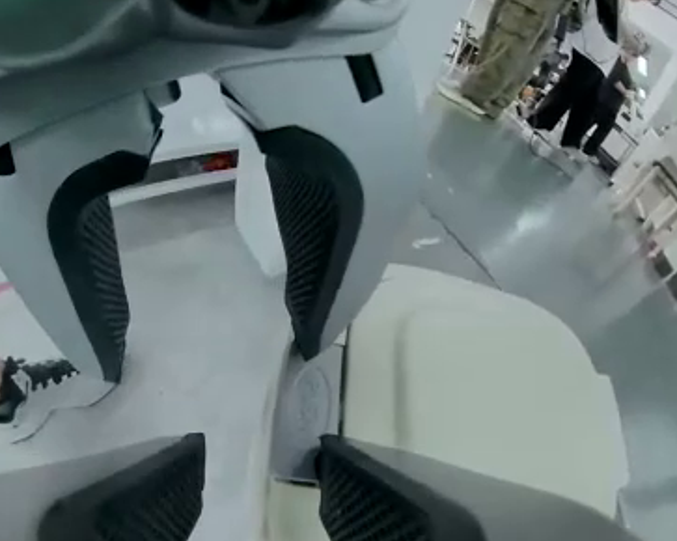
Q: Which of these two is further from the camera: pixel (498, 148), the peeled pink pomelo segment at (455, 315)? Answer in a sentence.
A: This photo doesn't show any peeled pink pomelo segment.
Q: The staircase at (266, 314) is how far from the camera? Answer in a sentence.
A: I can't see the staircase here.
